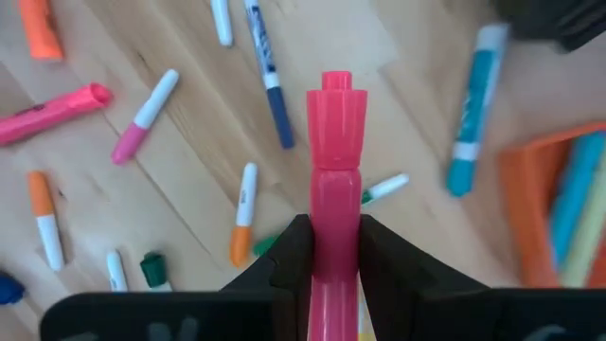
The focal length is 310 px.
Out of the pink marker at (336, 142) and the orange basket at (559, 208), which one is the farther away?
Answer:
orange basket
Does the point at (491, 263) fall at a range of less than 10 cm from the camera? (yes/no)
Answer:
No
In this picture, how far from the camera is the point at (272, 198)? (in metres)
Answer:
0.253
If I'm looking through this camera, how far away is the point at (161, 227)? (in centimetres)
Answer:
26.3
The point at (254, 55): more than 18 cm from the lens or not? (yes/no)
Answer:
Yes
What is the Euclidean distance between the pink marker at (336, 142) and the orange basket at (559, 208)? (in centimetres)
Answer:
22.5
